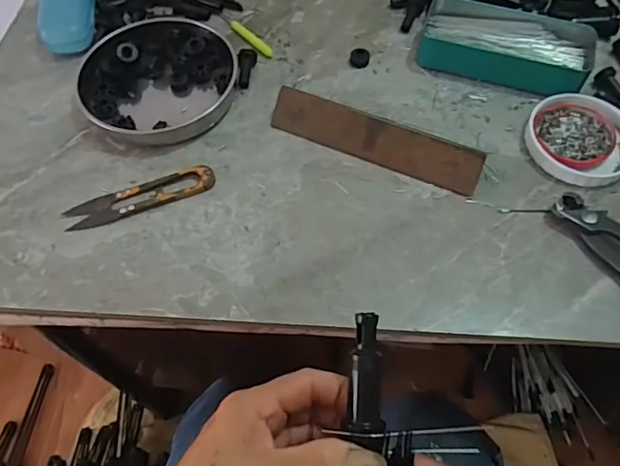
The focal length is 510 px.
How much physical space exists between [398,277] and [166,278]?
0.559 ft

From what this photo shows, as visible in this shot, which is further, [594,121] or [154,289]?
[594,121]

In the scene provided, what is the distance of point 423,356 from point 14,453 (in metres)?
0.86

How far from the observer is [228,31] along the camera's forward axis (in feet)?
1.71

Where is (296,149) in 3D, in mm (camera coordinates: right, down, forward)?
(-11, -72, 438)

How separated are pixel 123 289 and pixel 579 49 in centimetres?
45.2

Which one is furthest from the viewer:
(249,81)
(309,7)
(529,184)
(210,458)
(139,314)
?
(309,7)

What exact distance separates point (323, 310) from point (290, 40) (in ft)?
0.96

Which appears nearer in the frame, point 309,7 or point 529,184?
point 529,184

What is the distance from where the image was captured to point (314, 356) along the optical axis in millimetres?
1136

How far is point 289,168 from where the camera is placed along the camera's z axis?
42.9 centimetres

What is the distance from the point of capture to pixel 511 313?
0.36 metres

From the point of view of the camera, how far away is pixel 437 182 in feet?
1.37

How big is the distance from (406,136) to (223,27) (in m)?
0.24

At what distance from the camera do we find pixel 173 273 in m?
0.38

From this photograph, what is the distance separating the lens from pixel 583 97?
1.482 feet

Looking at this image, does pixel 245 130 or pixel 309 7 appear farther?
pixel 309 7

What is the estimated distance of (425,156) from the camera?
1.359 feet

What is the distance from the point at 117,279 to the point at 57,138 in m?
0.16

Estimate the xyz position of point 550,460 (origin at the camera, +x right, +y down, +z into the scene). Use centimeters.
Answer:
(47.3, 44.4, 102.4)

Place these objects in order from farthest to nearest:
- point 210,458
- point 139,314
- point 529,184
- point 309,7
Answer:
1. point 309,7
2. point 529,184
3. point 139,314
4. point 210,458

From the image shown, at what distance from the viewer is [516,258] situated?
385mm

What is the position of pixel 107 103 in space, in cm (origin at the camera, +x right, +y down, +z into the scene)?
(-18.2, -11.8, 45.8)
